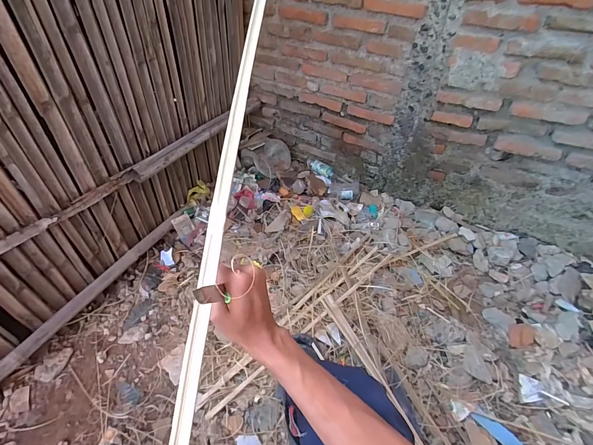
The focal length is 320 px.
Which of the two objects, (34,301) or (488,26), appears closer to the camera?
(34,301)

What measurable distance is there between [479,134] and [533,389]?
90.9 centimetres

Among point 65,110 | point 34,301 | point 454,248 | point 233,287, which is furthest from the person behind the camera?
point 454,248

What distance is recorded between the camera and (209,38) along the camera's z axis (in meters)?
1.200

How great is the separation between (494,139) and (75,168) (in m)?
1.519

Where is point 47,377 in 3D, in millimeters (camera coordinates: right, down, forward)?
(-775, 481, 968)

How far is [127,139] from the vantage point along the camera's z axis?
103.4 centimetres

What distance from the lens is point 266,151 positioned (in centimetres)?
167.3

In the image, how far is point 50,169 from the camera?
2.767ft

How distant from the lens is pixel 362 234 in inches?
55.33

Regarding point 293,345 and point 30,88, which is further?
point 30,88

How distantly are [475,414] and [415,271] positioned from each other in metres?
0.479

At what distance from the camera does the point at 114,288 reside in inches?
46.30

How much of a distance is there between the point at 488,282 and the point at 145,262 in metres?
1.394

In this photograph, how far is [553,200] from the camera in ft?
4.476

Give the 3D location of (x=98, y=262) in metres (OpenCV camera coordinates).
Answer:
(-0.703, 0.140, 1.089)

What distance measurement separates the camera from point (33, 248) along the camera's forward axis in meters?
0.880

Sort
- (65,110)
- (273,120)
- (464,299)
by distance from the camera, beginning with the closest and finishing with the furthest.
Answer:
1. (65,110)
2. (464,299)
3. (273,120)

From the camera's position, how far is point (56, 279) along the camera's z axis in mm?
977

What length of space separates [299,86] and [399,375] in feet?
4.158

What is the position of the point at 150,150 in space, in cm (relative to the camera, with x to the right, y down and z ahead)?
(-54.5, -27.1, 113.6)

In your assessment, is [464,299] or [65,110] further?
[464,299]

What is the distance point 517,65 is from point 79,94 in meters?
1.417
